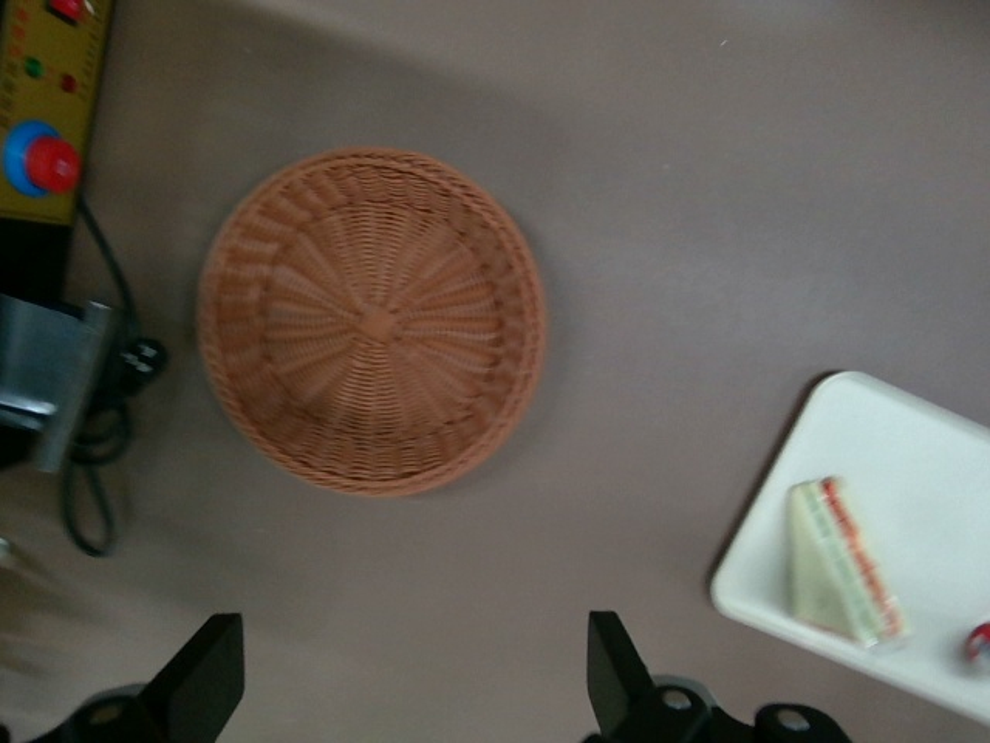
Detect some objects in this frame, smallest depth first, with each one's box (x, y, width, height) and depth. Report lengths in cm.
1. yellow control box: [0, 0, 113, 224], 45.2 cm
2. red round object: [25, 136, 55, 57], 46.1 cm
3. brown wicker basket: [198, 149, 348, 346], 53.8 cm
4. white tray: [712, 373, 278, 351], 56.9 cm

